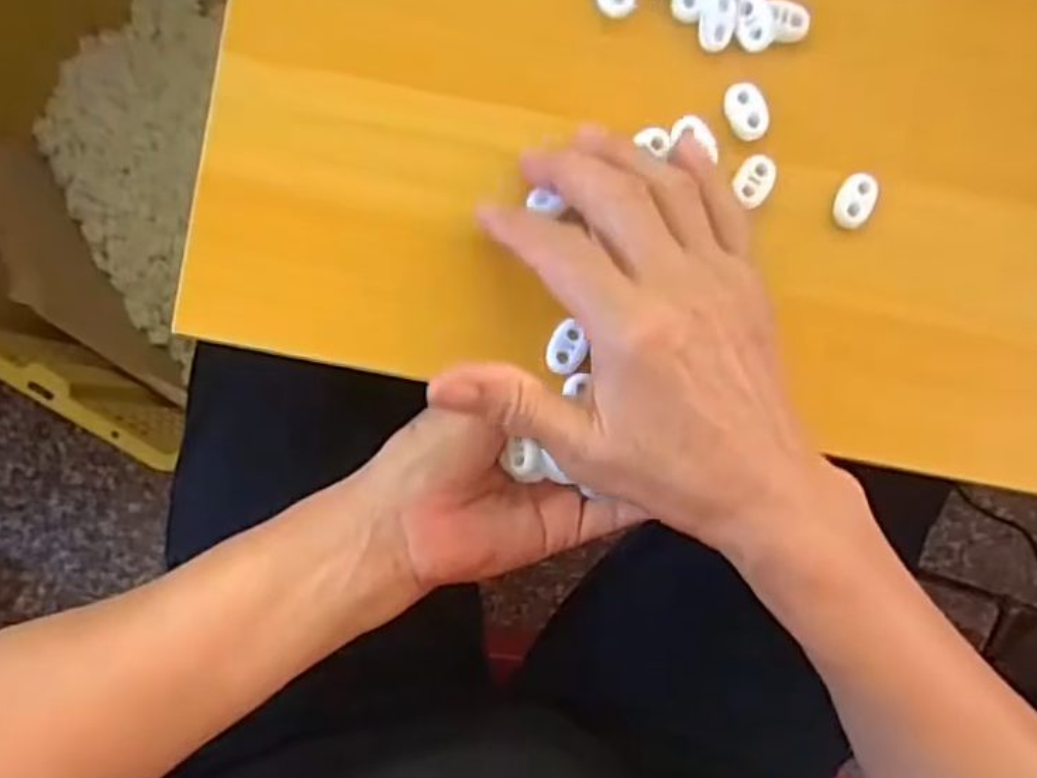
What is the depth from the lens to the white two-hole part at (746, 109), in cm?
34.1
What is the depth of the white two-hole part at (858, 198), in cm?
34.8
